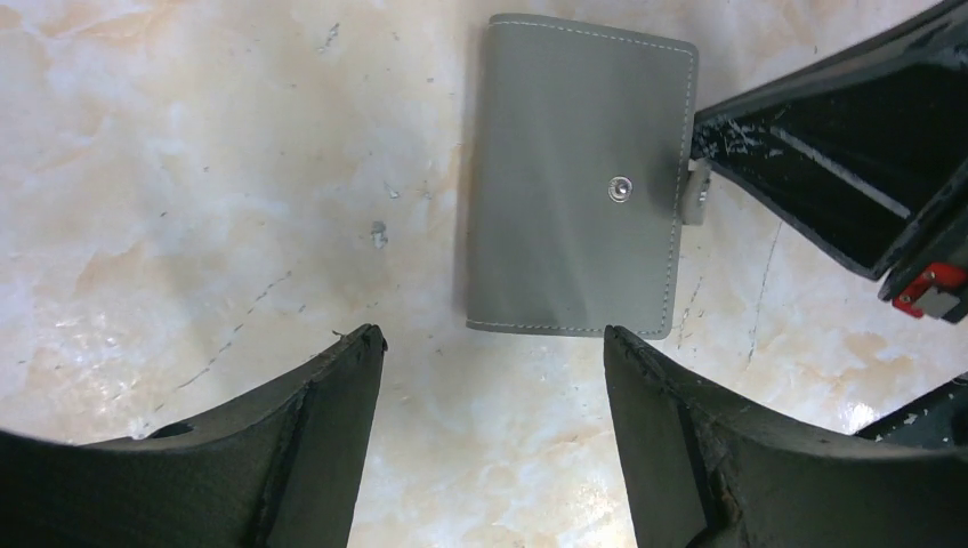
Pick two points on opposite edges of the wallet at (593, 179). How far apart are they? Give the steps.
True size ≈ 7.4 cm
Endpoints: (474, 169), (680, 188)
Size in pixels = √((680 − 474)² + (188 − 169)²) = 207 px
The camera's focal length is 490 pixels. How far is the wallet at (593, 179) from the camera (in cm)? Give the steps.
Distance from the camera = focal length × true size ÷ size in pixels = 490 × 7.4 ÷ 207 = 17.5 cm
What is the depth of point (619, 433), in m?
0.132
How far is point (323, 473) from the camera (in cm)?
9.8
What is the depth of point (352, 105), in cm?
16.0
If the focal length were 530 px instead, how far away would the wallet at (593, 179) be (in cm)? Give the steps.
Distance from the camera = focal length × true size ÷ size in pixels = 530 × 7.4 ÷ 207 = 18.9 cm
